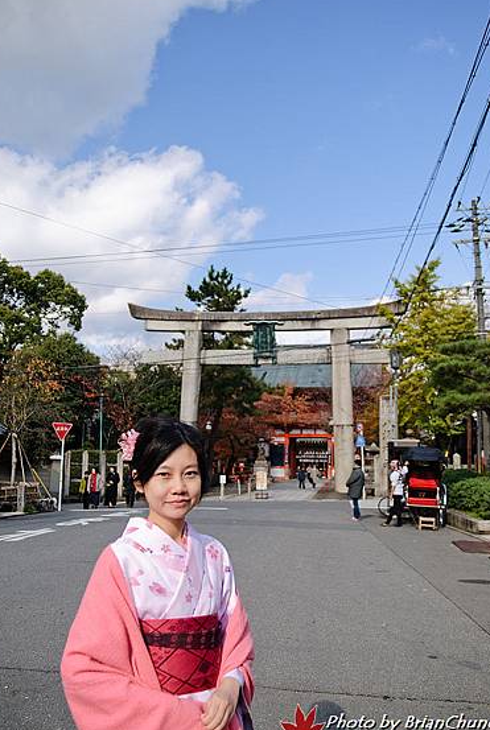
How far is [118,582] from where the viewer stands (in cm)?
223

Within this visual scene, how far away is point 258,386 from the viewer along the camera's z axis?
4001 centimetres

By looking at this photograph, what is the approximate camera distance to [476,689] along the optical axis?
498 cm

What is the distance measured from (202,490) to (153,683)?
2.25ft

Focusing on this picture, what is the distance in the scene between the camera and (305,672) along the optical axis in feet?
17.2

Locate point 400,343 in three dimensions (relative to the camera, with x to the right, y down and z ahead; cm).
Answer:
(599, -81, 2705)

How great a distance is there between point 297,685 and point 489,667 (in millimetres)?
1701

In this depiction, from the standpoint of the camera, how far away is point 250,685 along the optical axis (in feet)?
7.69

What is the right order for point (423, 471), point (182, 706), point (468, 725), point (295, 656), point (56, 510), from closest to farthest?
point (182, 706), point (468, 725), point (295, 656), point (423, 471), point (56, 510)

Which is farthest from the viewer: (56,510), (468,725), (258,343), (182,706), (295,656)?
(258,343)

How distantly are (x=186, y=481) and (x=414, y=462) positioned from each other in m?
15.8

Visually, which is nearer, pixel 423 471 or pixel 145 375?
pixel 423 471

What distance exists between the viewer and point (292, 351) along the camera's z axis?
106 ft

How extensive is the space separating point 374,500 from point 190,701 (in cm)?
2876

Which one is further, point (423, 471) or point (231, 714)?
point (423, 471)

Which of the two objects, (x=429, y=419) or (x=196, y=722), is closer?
(x=196, y=722)

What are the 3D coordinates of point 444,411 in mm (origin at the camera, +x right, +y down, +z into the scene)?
(5055, 1173, 17862)

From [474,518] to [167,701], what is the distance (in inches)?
591

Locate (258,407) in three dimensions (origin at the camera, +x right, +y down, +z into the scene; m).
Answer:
(0.90, 2.89, 48.11)

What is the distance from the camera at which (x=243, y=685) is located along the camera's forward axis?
231 centimetres

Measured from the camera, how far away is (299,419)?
54.4 m

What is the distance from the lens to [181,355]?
107 ft

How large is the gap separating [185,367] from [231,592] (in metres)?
30.2
